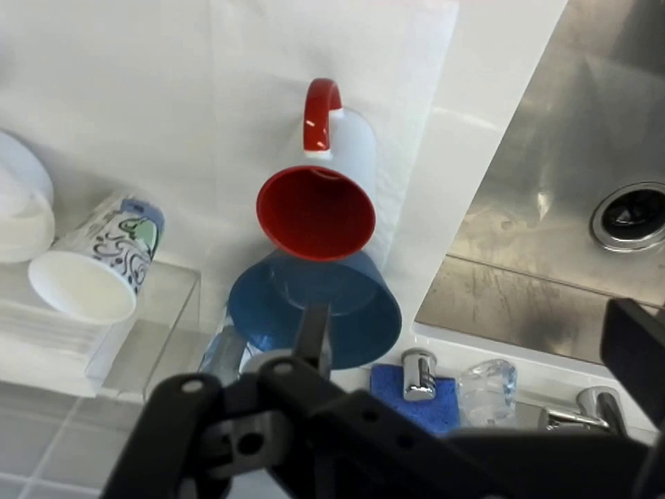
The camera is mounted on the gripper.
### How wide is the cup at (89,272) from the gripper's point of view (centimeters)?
8.0 cm

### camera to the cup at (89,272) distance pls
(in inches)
17.1 in

